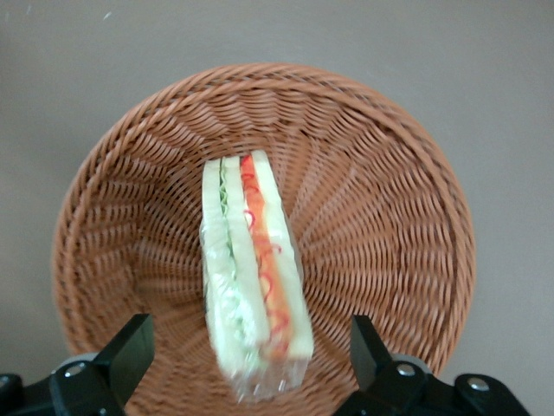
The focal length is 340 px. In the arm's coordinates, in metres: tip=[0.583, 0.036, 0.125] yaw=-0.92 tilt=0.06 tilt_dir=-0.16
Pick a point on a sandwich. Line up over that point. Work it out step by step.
Sandwich: pixel (253, 277)
Where the gripper would land: (254, 317)
Offset right in the picture ≈ -0.001 m
Offset up in the picture ≈ 0.015 m
Picture right, in the arm's axes = (cos(yaw), sin(yaw)) = (cos(-0.92), sin(-0.92)) = (0.606, -0.796)
Picture up, in the arm's axes = (-sin(yaw), cos(yaw)) = (0.796, 0.606)
Move = offset right * picture right + offset up * picture up = -0.001 * (0.606, -0.796) + 0.015 * (0.796, 0.606) = (0.011, 0.010) m
Goal = tip + move = (0.583, 0.036) + (0.011, 0.010) = (0.594, 0.046) m
Distance to move = sqrt(0.011^2 + 0.010^2) = 0.015 m
Lined up before moving (within 0.02 m)? 0.015 < 0.02, so yes
